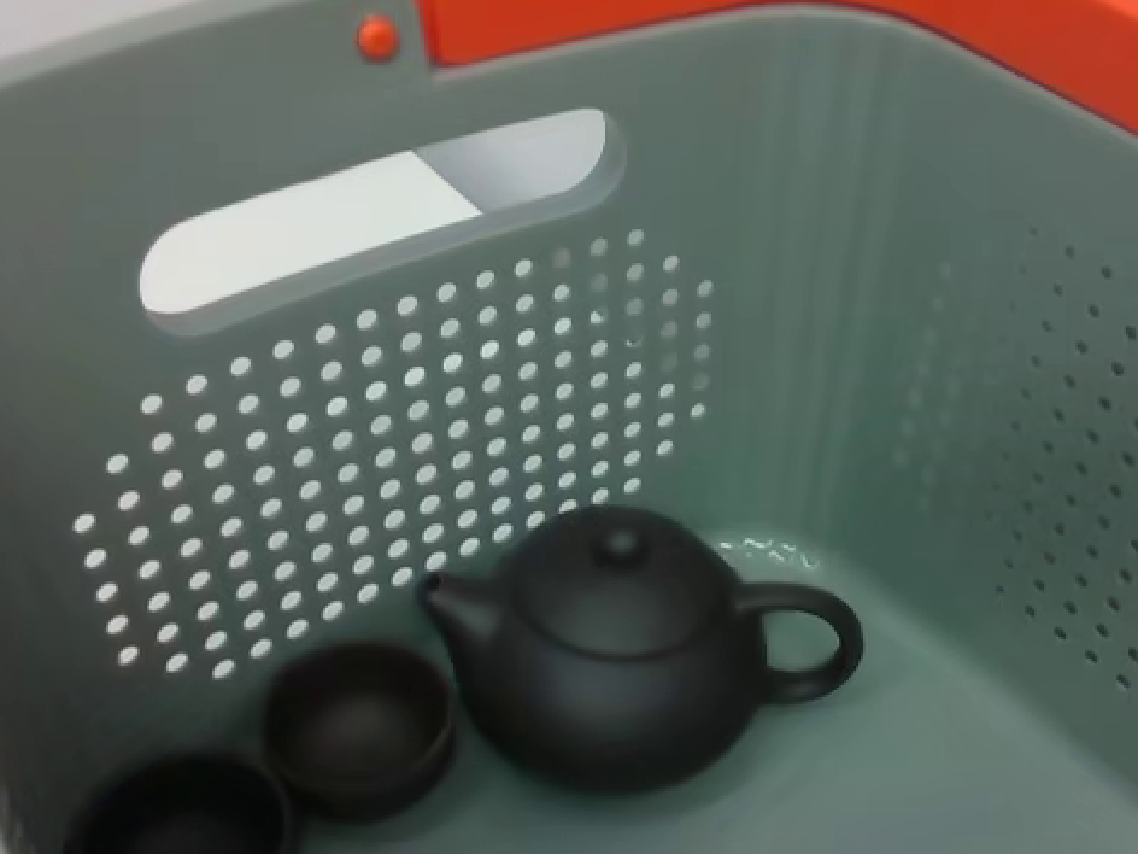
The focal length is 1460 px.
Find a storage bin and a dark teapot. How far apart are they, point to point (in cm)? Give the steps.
Storage bin: pixel (1009, 307), depth ≈ 33.4 cm
Dark teapot: pixel (608, 657), depth ≈ 33.2 cm
Gap across the image ≈ 12.1 cm
Depth gap = 33.4 − 33.2 = 0.2 cm
Distance = √(gap across the image² + depth gap²) = √(12.1² + 0.2²) = 12.1 cm
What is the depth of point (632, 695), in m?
0.331
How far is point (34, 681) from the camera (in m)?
0.305
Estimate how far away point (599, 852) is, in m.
0.349
